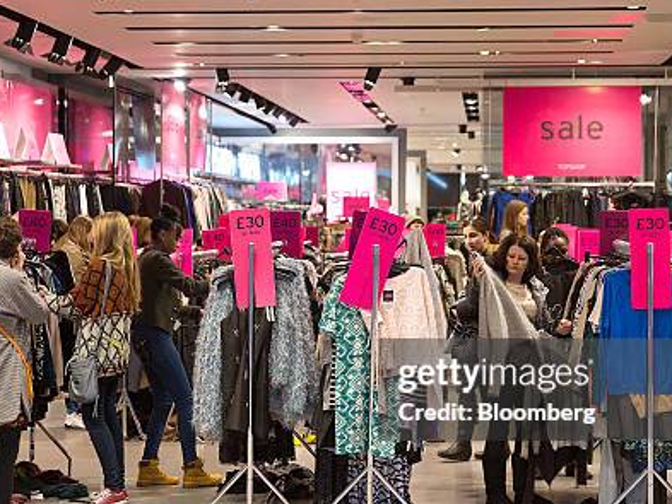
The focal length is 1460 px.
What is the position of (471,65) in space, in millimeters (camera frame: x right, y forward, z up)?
(1439, 15673, 1987)

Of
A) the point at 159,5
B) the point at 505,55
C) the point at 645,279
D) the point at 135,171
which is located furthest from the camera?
the point at 135,171

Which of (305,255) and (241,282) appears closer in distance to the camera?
(241,282)

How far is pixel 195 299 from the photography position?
36.2ft

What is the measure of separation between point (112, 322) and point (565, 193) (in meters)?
7.71

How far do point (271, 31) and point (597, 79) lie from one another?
3828 mm

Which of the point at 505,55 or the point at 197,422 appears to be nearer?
the point at 197,422

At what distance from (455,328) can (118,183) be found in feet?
32.7

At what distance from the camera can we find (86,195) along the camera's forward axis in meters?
16.0

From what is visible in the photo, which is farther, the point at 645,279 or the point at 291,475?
the point at 291,475

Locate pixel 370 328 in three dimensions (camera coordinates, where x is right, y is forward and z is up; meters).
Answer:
(0.16, 6.99, -0.37)

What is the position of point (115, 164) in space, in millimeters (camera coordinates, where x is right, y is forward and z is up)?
(-2611, 17233, 1033)

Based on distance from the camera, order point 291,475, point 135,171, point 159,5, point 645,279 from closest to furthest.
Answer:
point 645,279 < point 291,475 < point 159,5 < point 135,171

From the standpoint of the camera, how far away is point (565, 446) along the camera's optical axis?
7.64 metres

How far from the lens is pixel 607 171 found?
14.8 metres

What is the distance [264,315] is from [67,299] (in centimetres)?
122

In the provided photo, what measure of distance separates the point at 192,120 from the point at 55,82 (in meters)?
3.23

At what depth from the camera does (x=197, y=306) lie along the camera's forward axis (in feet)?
33.5

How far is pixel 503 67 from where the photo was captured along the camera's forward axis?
15803 mm

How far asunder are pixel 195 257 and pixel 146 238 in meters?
1.13

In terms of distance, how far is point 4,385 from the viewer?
258 inches

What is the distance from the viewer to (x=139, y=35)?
13.2 m

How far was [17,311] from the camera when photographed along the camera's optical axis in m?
6.60
